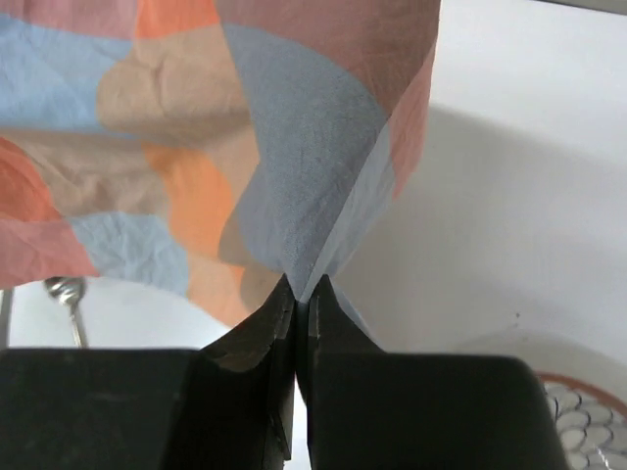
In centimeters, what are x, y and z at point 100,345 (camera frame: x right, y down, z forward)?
(-27.4, 14.0, 47.1)

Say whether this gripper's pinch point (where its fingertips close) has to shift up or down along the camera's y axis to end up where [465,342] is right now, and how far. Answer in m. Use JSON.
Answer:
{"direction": "down", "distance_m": 0.084}

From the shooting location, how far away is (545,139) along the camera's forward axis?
1.147 ft

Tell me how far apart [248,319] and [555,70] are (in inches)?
15.20

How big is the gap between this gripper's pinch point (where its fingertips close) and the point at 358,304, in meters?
0.244

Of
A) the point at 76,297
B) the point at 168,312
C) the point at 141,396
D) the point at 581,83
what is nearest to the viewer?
the point at 141,396

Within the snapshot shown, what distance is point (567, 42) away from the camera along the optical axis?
1.148 ft

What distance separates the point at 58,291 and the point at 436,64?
1.716 feet

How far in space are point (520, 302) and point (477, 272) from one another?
0.045 m

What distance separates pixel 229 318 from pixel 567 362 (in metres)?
0.318

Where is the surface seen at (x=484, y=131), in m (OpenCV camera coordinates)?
(0.155, -0.096, 0.365)

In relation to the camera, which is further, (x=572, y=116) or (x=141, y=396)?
(x=572, y=116)

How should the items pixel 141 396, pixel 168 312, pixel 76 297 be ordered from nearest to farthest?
pixel 141 396, pixel 168 312, pixel 76 297

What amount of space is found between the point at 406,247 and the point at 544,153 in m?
0.152

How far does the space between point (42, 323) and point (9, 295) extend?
74mm

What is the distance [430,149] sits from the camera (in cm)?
37.8

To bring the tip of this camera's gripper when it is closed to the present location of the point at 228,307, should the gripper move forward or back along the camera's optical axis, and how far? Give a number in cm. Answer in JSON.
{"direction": "forward", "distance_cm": 24.0}

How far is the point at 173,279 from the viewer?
424 millimetres

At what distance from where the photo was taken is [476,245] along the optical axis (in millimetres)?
358

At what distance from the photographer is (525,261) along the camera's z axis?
0.347 meters

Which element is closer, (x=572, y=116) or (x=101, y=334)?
(x=572, y=116)

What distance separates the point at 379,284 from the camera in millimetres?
379

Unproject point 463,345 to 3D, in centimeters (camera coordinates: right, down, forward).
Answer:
(13.2, 10.5, 35.7)

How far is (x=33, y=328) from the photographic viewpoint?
51.8 cm

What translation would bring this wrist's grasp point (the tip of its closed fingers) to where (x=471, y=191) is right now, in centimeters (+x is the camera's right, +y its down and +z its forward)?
(14.8, -5.8, 21.5)

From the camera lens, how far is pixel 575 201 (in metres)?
0.339

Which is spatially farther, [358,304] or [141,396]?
[358,304]
